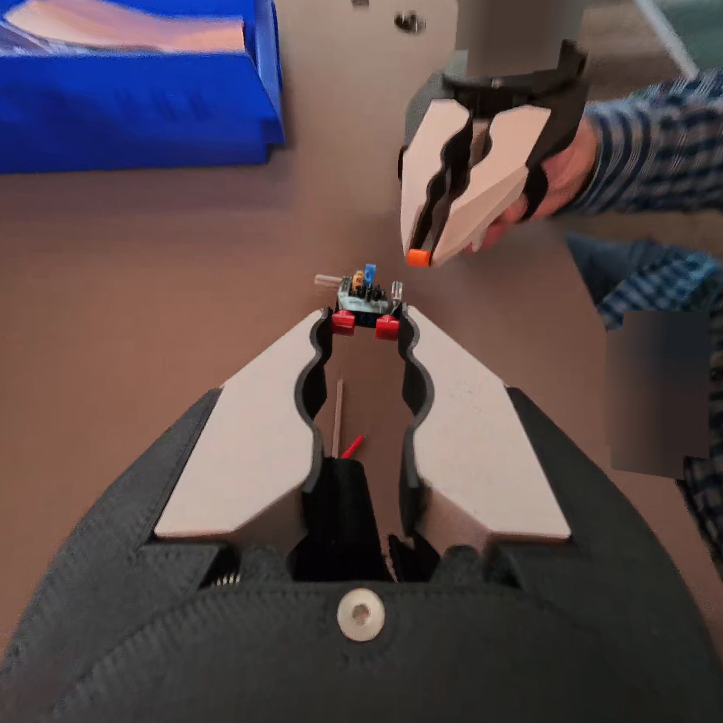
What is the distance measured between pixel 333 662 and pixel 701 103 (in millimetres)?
430

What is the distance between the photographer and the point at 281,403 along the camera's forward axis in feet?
0.294

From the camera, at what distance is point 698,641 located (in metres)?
0.051

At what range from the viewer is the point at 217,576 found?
6.2cm

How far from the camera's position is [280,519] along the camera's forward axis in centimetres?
6.9

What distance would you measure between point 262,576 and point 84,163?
0.382 m

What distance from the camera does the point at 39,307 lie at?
280 millimetres

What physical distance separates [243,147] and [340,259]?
123 mm

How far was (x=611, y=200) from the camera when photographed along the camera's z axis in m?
0.312

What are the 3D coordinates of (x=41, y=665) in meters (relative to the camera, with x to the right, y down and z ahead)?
(-0.040, 0.038, 0.050)

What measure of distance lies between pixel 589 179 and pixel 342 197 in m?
0.199

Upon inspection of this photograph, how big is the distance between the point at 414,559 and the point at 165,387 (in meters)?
0.204

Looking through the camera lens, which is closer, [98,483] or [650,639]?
[650,639]

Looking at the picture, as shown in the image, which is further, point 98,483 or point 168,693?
point 98,483

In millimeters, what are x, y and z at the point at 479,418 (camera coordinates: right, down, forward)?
(26, 12, 85)

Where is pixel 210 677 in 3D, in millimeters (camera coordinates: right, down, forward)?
(-17, 36, 45)

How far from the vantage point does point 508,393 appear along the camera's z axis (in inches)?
3.62

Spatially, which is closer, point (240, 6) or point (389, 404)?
point (389, 404)

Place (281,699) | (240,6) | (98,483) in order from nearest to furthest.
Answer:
(281,699), (98,483), (240,6)

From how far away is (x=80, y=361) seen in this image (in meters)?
0.271

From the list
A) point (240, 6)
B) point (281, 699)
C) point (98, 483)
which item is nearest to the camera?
point (281, 699)

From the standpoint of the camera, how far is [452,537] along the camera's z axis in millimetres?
68
